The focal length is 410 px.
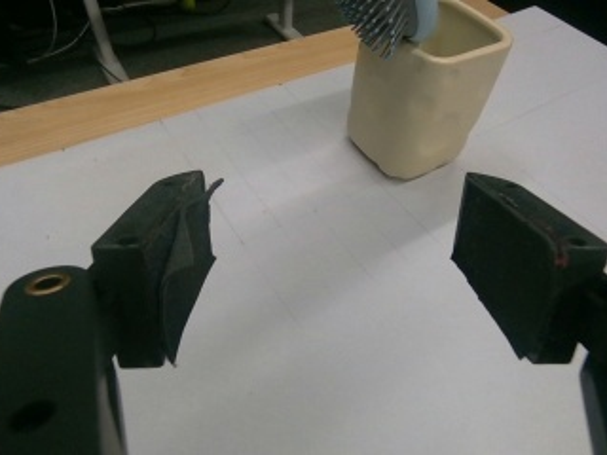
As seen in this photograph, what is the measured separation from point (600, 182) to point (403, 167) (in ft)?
0.60

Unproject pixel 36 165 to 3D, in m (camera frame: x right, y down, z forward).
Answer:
(-0.203, -0.047, 0.317)

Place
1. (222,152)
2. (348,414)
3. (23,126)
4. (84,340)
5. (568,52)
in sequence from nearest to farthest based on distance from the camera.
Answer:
(84,340), (348,414), (222,152), (23,126), (568,52)

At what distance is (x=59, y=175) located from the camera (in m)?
0.31

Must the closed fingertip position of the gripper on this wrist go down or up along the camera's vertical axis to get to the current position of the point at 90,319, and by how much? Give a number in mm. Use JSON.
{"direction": "down", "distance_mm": 19}

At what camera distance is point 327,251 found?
0.29 m

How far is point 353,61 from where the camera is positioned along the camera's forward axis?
47.0cm

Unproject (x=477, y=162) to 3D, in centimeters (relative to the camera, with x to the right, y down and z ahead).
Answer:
(15.0, -5.7, 35.2)

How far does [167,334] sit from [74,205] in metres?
0.25

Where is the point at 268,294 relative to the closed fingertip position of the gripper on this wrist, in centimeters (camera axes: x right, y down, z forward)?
(-2.9, 4.7, 15.5)

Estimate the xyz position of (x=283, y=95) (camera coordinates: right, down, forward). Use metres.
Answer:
(-0.019, -0.125, 0.392)

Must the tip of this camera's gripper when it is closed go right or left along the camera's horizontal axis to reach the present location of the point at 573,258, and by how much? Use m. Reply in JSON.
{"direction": "right", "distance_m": 0.042}

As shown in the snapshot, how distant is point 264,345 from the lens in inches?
9.52

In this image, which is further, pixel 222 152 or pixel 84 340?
pixel 222 152

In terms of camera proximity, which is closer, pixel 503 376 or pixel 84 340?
pixel 84 340

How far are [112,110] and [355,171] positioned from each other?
0.781 ft

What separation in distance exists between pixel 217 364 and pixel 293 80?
28.7cm

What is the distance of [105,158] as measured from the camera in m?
0.33

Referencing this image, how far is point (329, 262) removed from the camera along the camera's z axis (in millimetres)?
280

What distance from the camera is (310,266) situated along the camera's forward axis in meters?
0.28

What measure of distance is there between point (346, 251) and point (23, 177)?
24.5cm

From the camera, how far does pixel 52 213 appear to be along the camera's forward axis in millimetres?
291

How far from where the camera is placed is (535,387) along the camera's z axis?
236 millimetres

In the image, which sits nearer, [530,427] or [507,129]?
[530,427]

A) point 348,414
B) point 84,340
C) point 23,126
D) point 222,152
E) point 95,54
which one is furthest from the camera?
point 95,54

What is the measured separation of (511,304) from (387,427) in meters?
0.16

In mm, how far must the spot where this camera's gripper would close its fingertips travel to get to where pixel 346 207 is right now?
206
